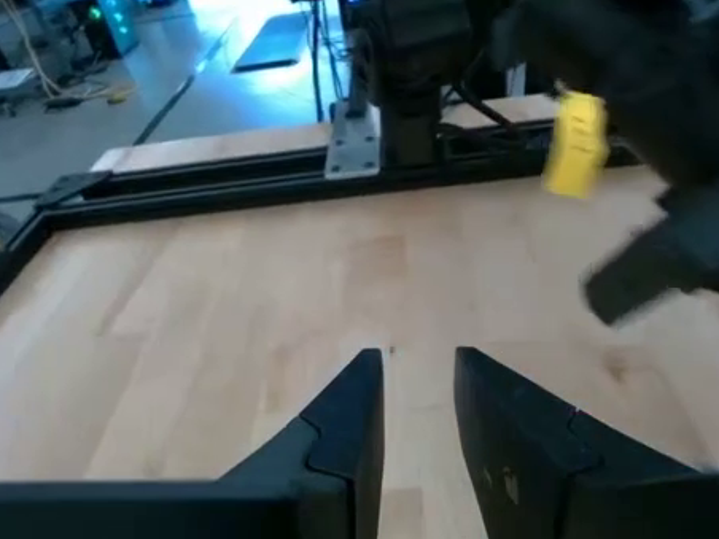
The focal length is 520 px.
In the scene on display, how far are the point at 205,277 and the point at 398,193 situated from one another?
0.605 ft

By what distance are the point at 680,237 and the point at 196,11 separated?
5.861 metres

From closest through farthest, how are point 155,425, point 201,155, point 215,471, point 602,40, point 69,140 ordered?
point 602,40
point 215,471
point 155,425
point 201,155
point 69,140

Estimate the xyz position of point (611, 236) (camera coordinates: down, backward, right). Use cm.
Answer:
(-2.5, -37.8, 18.7)

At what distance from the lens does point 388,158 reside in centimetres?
47.5

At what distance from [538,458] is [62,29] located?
5095mm

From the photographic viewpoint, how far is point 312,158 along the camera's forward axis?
520mm

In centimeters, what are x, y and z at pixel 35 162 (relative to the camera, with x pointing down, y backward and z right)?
(-60.9, -295.1, -184.8)

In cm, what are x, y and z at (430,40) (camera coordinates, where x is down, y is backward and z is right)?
(-17.2, -38.6, 5.3)

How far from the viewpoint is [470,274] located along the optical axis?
0.372m

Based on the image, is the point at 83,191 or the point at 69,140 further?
the point at 69,140

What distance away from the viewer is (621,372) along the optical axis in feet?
0.940

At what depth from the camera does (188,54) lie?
4258mm

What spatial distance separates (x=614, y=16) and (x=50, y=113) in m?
4.238

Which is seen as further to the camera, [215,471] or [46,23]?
[46,23]

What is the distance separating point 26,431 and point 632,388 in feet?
1.184

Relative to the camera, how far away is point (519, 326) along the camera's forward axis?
1.065ft

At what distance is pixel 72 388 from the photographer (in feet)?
1.125

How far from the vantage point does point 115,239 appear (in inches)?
19.10

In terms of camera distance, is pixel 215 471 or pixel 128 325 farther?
pixel 128 325

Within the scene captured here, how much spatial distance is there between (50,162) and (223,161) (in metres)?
2.918

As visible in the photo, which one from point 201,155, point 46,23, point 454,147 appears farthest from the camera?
point 46,23

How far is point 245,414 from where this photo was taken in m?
0.305
